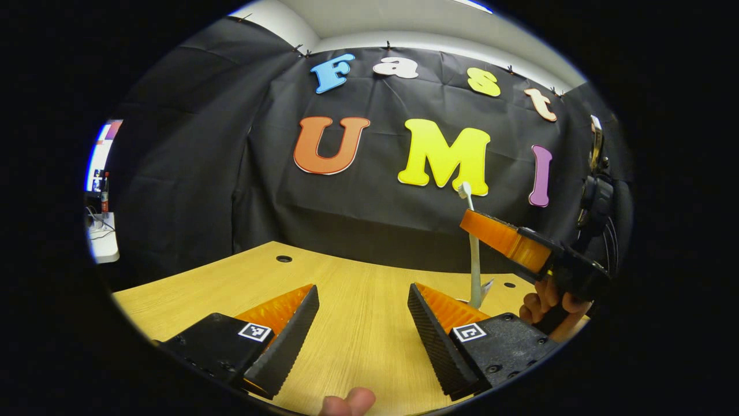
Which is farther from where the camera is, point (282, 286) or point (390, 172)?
point (390, 172)

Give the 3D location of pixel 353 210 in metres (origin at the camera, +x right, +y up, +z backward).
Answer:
(-0.054, 0.010, -0.654)

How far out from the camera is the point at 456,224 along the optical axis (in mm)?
613

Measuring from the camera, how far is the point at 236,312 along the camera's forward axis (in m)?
0.22

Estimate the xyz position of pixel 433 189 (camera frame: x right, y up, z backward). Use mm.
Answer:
(234, 94, -624)

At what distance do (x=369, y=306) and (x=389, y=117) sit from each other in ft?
2.38

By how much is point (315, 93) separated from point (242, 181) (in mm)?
571

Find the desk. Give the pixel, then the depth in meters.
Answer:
(358, 289), 0.437 meters

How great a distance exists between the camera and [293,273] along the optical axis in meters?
0.45

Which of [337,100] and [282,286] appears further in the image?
[337,100]

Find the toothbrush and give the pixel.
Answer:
(474, 254)

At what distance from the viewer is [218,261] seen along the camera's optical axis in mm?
368

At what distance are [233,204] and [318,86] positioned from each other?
0.74 meters

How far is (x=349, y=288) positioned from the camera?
43.3cm

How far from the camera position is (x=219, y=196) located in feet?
1.80

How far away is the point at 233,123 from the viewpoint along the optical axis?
1.695 ft

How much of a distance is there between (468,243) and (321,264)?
1.735 ft

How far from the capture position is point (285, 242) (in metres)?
0.69

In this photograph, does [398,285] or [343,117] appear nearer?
[398,285]
